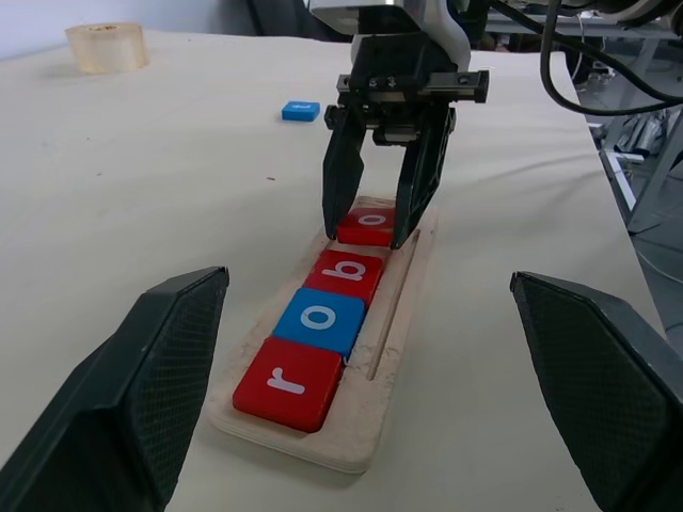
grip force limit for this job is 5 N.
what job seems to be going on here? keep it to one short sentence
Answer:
a robot arm seems to be placing letter tiles in a wooden tray to spell a word.
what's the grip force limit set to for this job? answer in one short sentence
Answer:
the grip force limit is 5 N.
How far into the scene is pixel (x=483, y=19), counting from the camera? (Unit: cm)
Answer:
22.1 centimetres
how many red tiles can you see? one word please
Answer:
three
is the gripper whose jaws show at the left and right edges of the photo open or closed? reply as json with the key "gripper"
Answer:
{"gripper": "open"}
